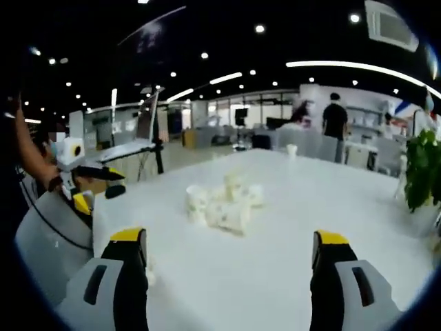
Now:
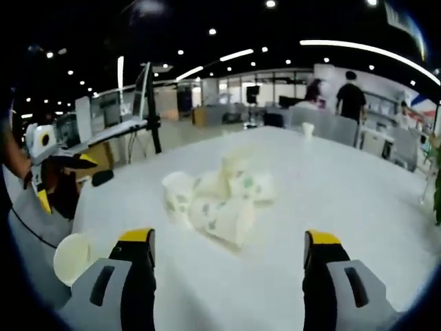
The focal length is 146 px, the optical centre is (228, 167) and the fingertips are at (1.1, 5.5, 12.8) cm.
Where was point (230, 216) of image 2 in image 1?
[236, 212]
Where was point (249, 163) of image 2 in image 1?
[244, 179]
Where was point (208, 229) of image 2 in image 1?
[220, 221]
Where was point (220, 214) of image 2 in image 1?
[229, 211]
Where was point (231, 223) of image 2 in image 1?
[237, 216]
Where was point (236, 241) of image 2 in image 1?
[242, 228]
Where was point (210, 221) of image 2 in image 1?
[223, 215]
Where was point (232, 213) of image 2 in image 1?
[237, 211]
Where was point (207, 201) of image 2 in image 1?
[219, 203]
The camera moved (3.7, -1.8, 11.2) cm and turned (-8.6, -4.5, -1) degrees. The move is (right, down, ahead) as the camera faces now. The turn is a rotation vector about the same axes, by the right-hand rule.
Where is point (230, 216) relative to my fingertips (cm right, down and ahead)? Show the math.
Same point in image 1: (236, 212)
Lens distortion: too large to triangulate
Estimated depth ~ 18.4 cm
Right of the camera ~ 0.4 cm
Down from the camera ~ 6.4 cm
From the fingertips = (right, down, depth) - fingertips = (0.4, 6.4, 18.4) - (1.1, 5.5, 12.8) = (-0.7, 0.9, 5.6) cm
Between the fingers? no
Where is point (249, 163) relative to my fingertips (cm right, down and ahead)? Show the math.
Same point in image 1: (244, 179)
Lens distortion: small
With the camera's turn undone = (244, 179) rotated by (8.6, 4.5, 1) degrees = (256, 157)
Disparity in x = 256 - 249 = 7 px, too small to triangulate
Estimated depth ~ 30.1 cm
Right of the camera = (x - centre x) * depth / focal length = (249 - 228) * 30.1 / 146 = 4.3 cm
Down from the camera = (y - centre y) * depth / focal length = (163 - 167) * 30.1 / 146 = -0.8 cm
From the fingertips = (right, down, depth) - fingertips = (4.3, -0.8, 30.1) - (1.1, 5.5, 12.8) = (3.2, -6.3, 17.3) cm
Between the fingers? no
